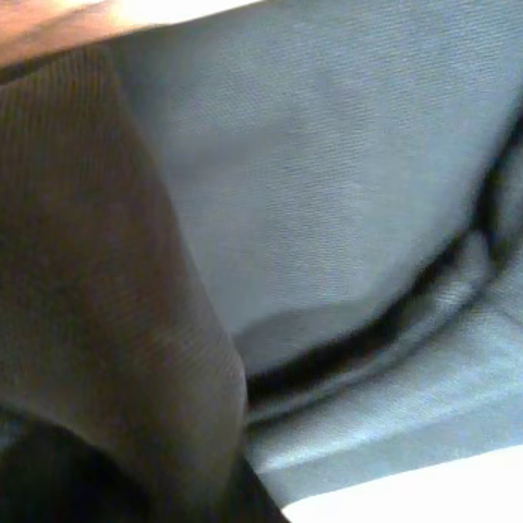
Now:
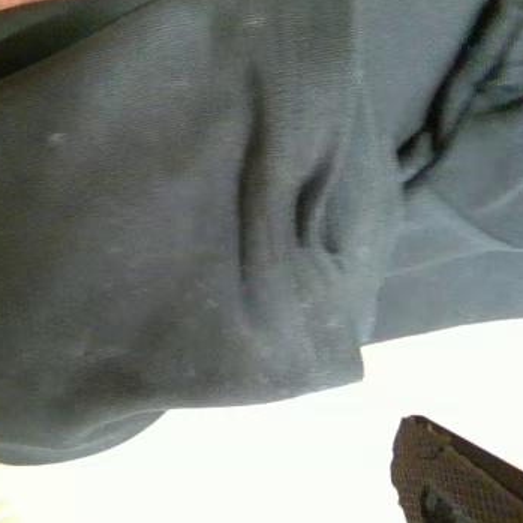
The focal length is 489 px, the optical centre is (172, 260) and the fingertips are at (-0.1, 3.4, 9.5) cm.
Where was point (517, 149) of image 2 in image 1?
out of view
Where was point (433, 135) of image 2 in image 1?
[489, 237]
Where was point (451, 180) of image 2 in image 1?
out of view
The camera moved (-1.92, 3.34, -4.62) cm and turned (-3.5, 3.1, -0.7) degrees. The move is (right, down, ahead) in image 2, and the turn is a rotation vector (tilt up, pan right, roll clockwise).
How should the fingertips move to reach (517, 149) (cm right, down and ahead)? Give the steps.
In image 1: out of view, so can't triangulate
Depth: about 19.6 cm
Right of the camera: about 14.0 cm
Down from the camera: about -4.5 cm
From the fingertips = (right, down, depth) - fingertips = (14.0, -4.5, 19.6) - (-0.1, 3.4, 9.5) = (14.1, -7.9, 10.1) cm
Is that point where the fingertips would close? no
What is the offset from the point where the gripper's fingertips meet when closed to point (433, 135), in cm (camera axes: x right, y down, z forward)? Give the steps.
In image 1: (489, 237)
Lens distortion: small
Corrected for the turn = (489, 237) rotated by (3.5, -3.1, 0.7) degrees = (454, 212)
Disparity in y = 212 - 135 = 77 px
Pixels from centre = 212 - 260 = -48 px
Depth = (focal length * move down - pixels from centre * move ahead) / disparity = (489 * 3.34 - (-48) * (-4.62)) / 77 = (1633.26 - 221.76) / 77 = 1411.5 / 77 = 18.3 cm
Right of the camera = (x - centre x) * depth / focal length = (433 - 172) * 18.3 / 489 = 9.8 cm
Down from the camera = (y - centre y) * depth / focal length = (135 - 260) * 18.3 / 489 = -4.7 cm
From the fingertips = (right, down, depth) - fingertips = (9.8, -4.7, 18.3) - (-0.1, 3.4, 9.5) = (9.9, -8.1, 8.8) cm
Is that point where the fingertips would close? no
